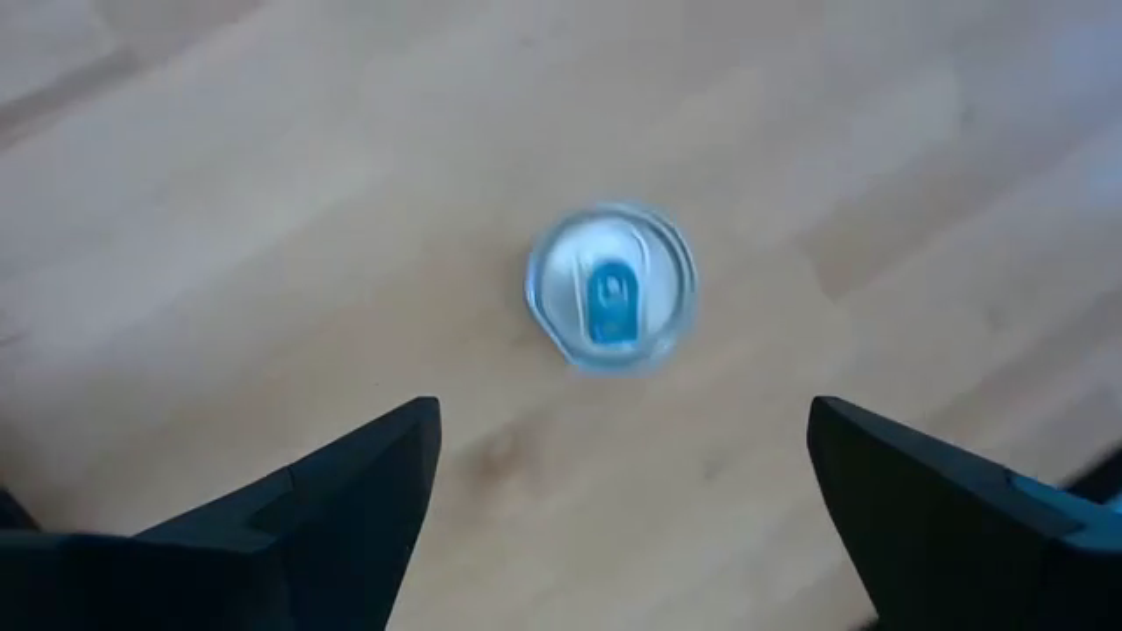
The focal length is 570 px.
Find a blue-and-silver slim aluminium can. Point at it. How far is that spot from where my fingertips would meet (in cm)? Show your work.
Where the fingertips would meet: at (618, 421), depth ≈ 11.0 cm
Blue-and-silver slim aluminium can: at (609, 272), depth ≈ 30.2 cm
Forward = object depth - fingertip depth = 30.2 - 11.0 = 19.2 cm
Right of the fingertips ≈ 1.3 cm
Down from the fingertips ≈ -4.5 cm
Distance = sqrt(forward^2 + right^2 + down^2) = sqrt(19.2^2 + 1.3^2 + (-4.5)^2) = 19.8 cm
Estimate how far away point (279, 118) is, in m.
0.271
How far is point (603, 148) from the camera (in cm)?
29.6
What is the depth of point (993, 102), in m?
0.327
